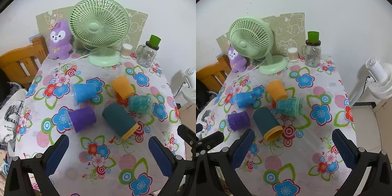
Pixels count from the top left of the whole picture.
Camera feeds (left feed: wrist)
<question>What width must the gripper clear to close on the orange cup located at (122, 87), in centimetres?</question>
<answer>6 centimetres</answer>
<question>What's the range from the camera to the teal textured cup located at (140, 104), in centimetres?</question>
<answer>30 centimetres</answer>
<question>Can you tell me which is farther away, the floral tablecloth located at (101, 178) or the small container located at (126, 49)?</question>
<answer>the small container</answer>
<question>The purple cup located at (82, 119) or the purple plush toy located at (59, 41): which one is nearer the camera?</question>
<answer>the purple cup</answer>
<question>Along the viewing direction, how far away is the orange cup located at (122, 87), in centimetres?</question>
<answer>33 centimetres</answer>
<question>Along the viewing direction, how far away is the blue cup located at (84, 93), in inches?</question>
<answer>12 inches</answer>
